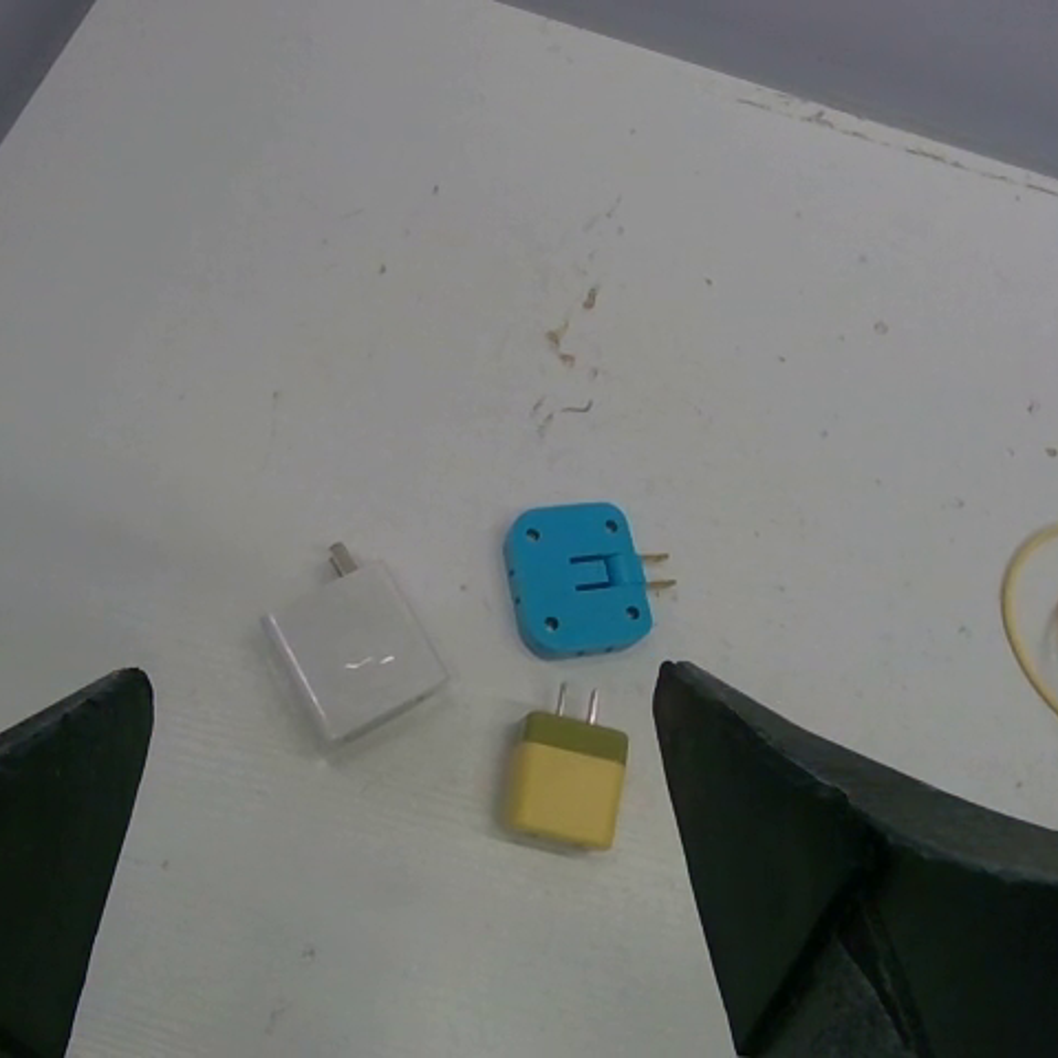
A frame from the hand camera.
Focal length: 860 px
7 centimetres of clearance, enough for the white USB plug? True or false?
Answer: true
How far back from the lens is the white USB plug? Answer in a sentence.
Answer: The photo places the white USB plug at a depth of 32.6 centimetres.
